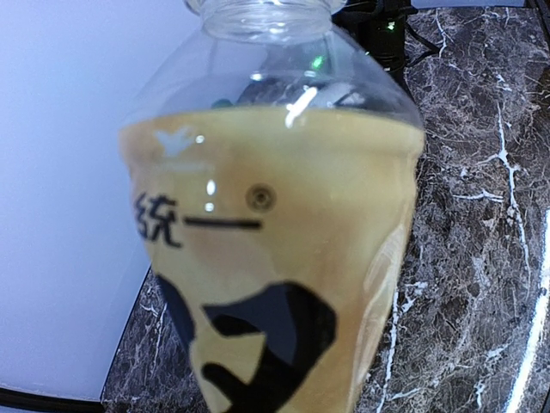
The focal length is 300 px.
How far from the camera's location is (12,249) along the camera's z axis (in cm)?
39.0

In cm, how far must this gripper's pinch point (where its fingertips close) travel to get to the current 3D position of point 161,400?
4.3

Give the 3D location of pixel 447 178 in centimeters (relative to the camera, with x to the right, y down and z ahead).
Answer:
(24.1, -3.9, 34.6)

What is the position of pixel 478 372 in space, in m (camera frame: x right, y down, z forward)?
(0.227, 0.177, 0.227)

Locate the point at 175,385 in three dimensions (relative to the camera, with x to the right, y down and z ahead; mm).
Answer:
(-26, 51, 71)

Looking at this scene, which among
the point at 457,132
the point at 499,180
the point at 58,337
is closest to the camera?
the point at 499,180

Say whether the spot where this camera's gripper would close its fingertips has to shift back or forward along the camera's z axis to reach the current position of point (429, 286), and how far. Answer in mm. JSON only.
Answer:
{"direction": "forward", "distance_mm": 211}

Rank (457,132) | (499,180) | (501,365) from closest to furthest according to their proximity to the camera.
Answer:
(501,365) < (499,180) < (457,132)

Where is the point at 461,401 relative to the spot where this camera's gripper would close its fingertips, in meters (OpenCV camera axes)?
(0.205, 0.154, 0.129)

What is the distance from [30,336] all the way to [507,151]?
875mm

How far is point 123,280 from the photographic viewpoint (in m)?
0.58

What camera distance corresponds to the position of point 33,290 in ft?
1.39

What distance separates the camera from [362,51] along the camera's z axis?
275 millimetres

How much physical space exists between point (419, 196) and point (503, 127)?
0.17 metres

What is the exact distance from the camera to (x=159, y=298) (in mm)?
539

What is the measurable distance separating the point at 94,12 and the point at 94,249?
48.1 centimetres

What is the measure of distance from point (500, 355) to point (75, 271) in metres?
0.69

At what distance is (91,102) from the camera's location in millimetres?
474

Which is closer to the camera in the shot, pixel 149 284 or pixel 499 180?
pixel 499 180

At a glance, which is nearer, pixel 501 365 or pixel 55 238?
pixel 501 365

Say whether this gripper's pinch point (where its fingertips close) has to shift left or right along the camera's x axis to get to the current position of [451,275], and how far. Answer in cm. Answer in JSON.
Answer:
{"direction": "right", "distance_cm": 21.2}

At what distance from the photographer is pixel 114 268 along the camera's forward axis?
22.00 inches

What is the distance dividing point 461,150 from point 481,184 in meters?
0.06

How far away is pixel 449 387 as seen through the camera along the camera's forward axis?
0.24 meters

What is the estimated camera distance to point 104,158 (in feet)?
1.69

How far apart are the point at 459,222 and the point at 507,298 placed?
0.11 metres
